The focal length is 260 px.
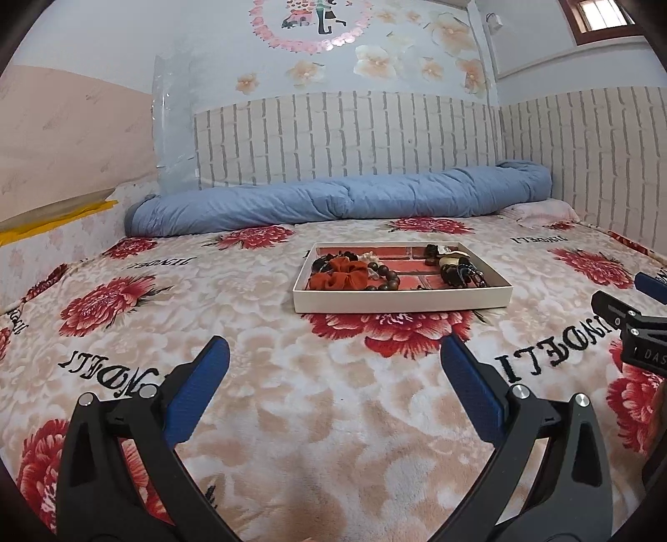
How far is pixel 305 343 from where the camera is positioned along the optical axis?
0.295 meters

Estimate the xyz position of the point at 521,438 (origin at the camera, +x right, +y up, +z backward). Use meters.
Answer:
(0.050, -0.046, -0.043)

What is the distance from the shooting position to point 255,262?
56.3cm

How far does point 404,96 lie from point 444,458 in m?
1.504

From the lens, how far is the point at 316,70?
1.088 m

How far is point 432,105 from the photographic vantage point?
1170mm

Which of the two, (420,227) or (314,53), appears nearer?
(420,227)

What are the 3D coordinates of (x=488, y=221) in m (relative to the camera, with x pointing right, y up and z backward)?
(0.604, 0.173, -0.864)

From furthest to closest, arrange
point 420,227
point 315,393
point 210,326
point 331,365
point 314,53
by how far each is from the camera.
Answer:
point 314,53 > point 420,227 > point 210,326 > point 331,365 > point 315,393

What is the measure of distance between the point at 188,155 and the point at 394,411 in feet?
4.985

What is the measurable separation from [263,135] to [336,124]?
1.280 feet

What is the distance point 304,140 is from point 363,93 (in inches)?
16.41

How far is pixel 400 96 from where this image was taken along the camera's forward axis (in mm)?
1155

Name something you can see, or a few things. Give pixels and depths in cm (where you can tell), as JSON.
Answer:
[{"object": "orange scrunchie", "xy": [342, 278], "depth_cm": 37.3}, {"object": "rolled blue duvet", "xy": [342, 202], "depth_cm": 92.1}, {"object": "shallow white tray", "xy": [400, 301], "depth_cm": 33.6}, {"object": "dark wooden bead bracelet", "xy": [389, 278]}]

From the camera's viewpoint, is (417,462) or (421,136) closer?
(417,462)

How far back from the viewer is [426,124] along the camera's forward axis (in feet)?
3.978

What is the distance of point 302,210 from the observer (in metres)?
0.920

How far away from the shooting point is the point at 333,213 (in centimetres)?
93.1
